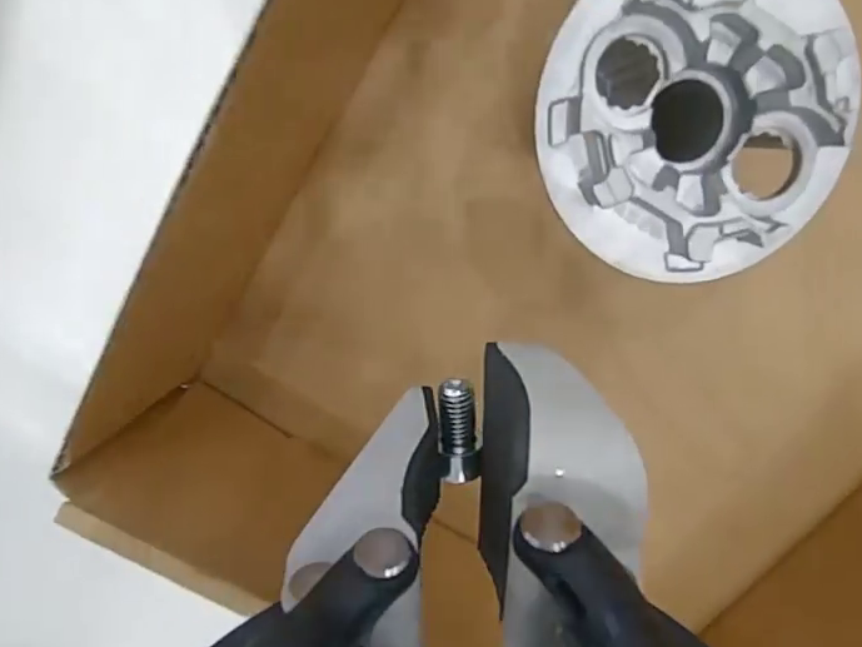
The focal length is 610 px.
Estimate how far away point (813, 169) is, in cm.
10.9
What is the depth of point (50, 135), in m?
0.164
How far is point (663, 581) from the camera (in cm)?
21.8
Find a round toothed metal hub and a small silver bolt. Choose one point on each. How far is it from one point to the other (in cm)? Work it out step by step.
Round toothed metal hub: pixel (698, 105), depth ≈ 10.6 cm
Small silver bolt: pixel (453, 429), depth ≈ 11.8 cm
Offset in the image plane ≈ 7.4 cm
Depth offset = 11.8 - 10.6 = 1.2 cm
Straight-line distance = sqrt(offset in the image plane^2 + depth offset^2) = sqrt(7.4^2 + 1.2^2) = 7.5 cm
